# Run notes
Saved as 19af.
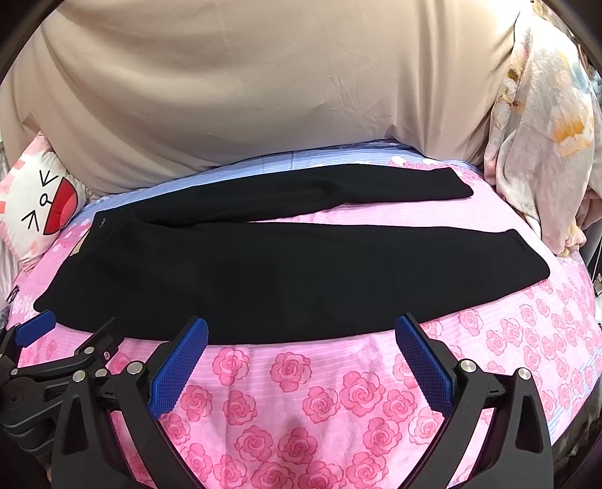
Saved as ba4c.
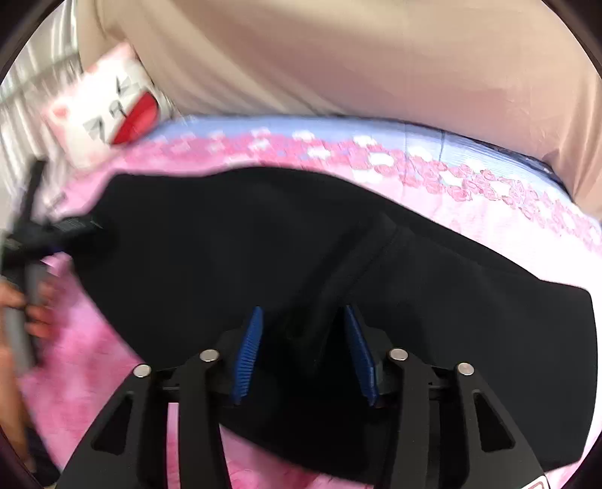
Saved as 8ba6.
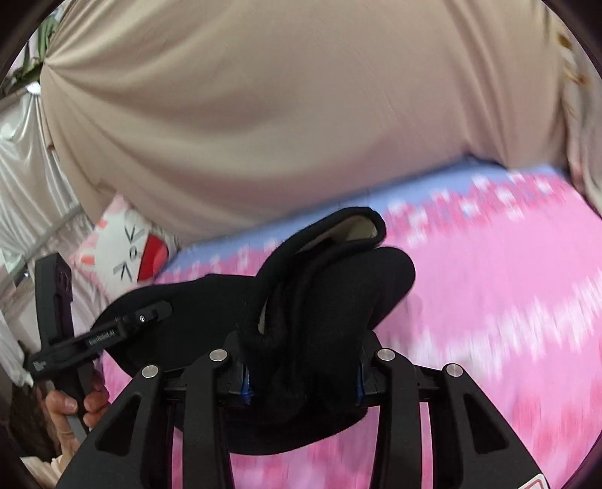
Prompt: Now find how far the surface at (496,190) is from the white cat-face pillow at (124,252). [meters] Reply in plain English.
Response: Roughly 1.082m in a straight line.

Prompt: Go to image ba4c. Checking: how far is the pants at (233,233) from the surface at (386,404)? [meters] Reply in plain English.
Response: My estimate is 0.166m.

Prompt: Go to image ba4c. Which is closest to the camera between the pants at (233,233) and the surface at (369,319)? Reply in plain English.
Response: The surface at (369,319) is the nearer one.

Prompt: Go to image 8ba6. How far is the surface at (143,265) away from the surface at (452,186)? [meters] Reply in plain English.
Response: 0.959m or so.

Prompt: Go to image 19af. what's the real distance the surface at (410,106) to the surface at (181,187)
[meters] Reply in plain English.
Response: It's about 0.584m.

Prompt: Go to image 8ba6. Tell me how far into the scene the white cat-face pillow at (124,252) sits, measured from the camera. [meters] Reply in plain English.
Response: Close to 0.653m.

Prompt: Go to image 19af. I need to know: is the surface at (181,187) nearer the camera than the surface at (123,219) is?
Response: No.

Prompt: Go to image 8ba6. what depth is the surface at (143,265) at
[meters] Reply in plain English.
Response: Around 0.701m.

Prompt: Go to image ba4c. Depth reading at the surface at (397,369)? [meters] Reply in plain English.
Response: The camera is 0.066m from the surface at (397,369).

